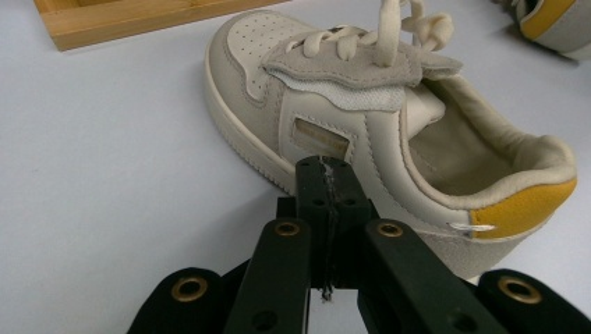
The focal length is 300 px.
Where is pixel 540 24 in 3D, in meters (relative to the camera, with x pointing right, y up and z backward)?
(0.198, 0.116, -0.243)

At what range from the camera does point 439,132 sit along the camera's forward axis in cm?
14.1

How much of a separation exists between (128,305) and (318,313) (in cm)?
7.0

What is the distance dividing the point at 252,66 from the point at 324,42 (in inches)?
1.32

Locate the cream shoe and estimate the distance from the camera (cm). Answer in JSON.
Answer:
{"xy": [390, 117], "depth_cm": 10.1}

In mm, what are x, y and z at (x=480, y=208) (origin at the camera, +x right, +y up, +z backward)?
(58, -13, -94)

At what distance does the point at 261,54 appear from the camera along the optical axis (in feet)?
0.447

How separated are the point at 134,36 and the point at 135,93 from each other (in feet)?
0.153

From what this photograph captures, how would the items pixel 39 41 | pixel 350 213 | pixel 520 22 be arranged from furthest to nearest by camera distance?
pixel 520 22 → pixel 39 41 → pixel 350 213

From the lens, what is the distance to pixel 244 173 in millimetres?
145

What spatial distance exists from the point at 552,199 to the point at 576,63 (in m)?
0.251

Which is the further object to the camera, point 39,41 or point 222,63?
point 39,41

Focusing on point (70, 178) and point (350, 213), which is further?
point (70, 178)

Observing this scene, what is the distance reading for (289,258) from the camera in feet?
0.201

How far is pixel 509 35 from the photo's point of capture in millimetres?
262

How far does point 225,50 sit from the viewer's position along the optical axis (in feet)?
0.465

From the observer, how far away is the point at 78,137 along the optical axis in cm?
13.9

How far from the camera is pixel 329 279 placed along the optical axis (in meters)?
0.082
